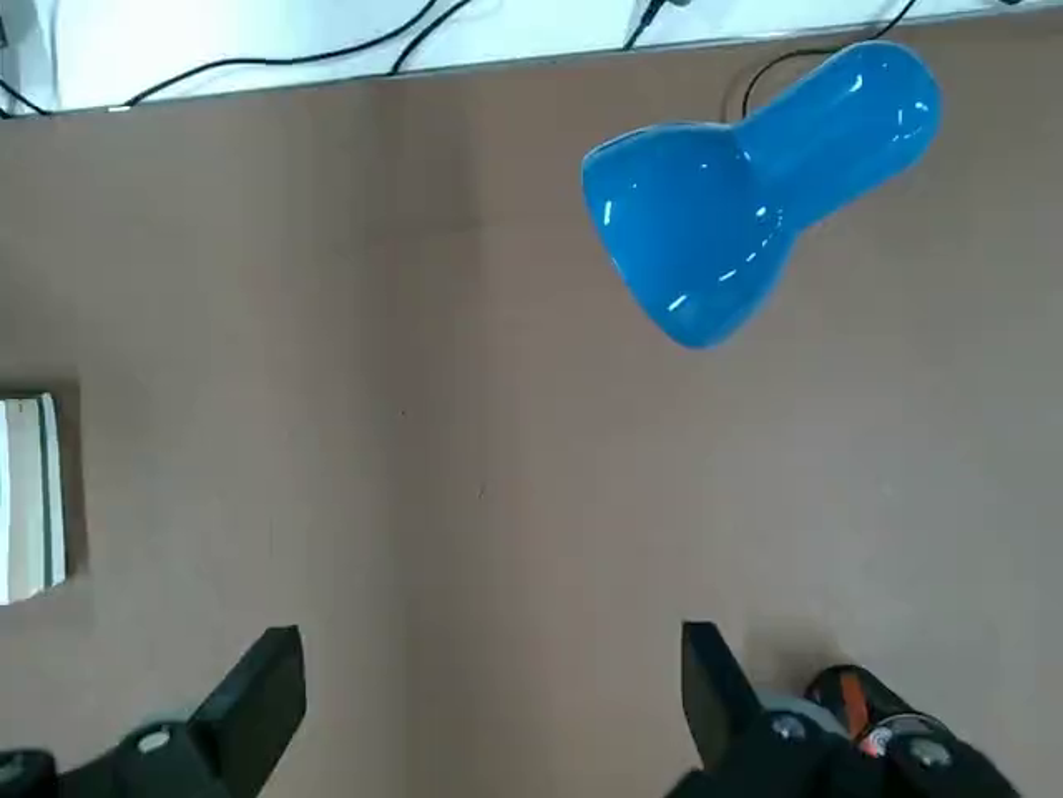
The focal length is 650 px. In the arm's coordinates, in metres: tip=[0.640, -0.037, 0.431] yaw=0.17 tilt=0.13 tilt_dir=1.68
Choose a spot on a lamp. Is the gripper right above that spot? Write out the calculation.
Lamp: at (700, 206)
Spot straight below the gripper: (523, 469)
Error right in the image ≈ 0.079 m
Error up in the image ≈ 0.135 m
Image right, in the arm's axes = (cos(yaw), sin(yaw)) = (cos(0.17), sin(0.17)) = (0.986, 0.169)
Image up, in the arm's axes = (-sin(yaw), cos(yaw)) = (-0.169, 0.986)
Move = error right × image right + error up × image up = 0.079 × (0.986, 0.169) + 0.135 × (-0.169, 0.986) = (0.055, 0.146) m
Target = tip + move = (0.640, -0.037) + (0.055, 0.146) = (0.695, 0.109) m
Length of the move = √(0.055² + 0.146²) = 0.156 m
Lined up (within 0.02 m)? 0.156 ≥ 0.02, so no
